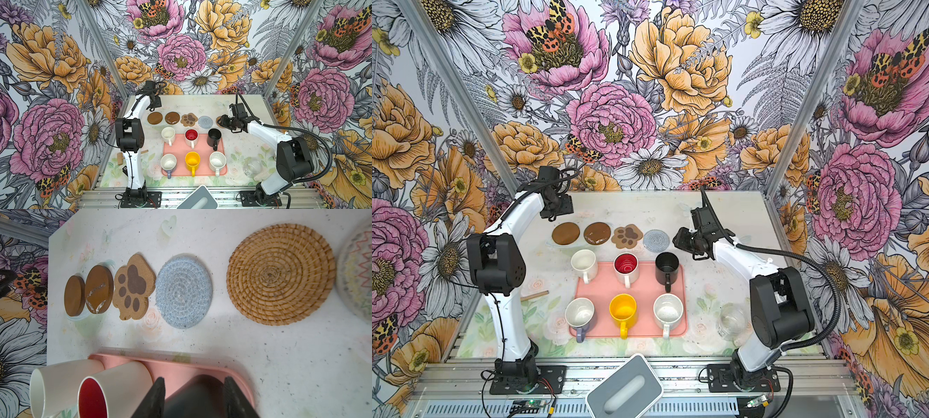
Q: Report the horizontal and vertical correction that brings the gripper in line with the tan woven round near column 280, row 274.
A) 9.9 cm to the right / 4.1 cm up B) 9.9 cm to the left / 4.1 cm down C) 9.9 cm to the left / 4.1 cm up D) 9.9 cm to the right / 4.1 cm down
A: A
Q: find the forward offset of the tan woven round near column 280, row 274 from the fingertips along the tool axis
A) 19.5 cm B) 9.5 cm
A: B
